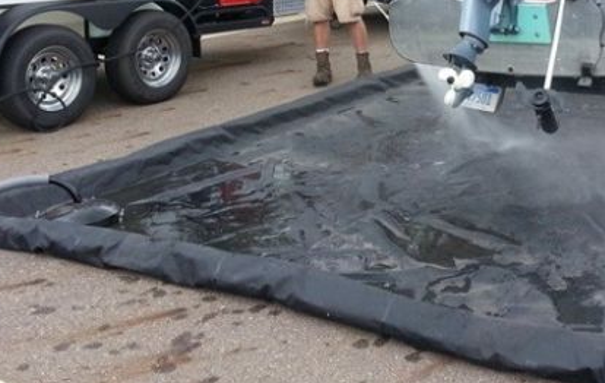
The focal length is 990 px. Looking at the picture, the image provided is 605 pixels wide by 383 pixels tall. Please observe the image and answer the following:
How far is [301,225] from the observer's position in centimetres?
503

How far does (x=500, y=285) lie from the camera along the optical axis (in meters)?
4.19

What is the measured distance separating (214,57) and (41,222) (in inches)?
225

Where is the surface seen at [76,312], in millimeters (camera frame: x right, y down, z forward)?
(-935, 498, 4225)

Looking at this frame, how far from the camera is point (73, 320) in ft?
13.6

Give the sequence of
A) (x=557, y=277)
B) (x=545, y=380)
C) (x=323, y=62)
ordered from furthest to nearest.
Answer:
(x=323, y=62)
(x=557, y=277)
(x=545, y=380)

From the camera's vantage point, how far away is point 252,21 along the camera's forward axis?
9205 millimetres

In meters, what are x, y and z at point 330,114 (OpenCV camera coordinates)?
(0.21, -0.56, 7.27)

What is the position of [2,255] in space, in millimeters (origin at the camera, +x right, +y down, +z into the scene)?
(-1437, 301, 4883)

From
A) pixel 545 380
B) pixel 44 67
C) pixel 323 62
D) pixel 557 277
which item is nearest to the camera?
pixel 545 380

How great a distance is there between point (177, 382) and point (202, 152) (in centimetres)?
289

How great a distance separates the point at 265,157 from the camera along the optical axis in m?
6.30

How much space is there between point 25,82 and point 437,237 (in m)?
3.60

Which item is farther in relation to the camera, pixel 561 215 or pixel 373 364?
pixel 561 215

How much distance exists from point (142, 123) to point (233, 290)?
3.54 metres

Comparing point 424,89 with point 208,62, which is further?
point 208,62

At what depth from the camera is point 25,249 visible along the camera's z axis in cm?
485

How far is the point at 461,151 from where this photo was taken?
20.1 ft

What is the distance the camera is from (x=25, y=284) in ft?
14.9

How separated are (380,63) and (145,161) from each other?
13.6 ft

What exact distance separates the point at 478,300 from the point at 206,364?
1142 millimetres

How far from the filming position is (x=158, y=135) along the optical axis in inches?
281

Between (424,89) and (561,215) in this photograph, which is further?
(424,89)
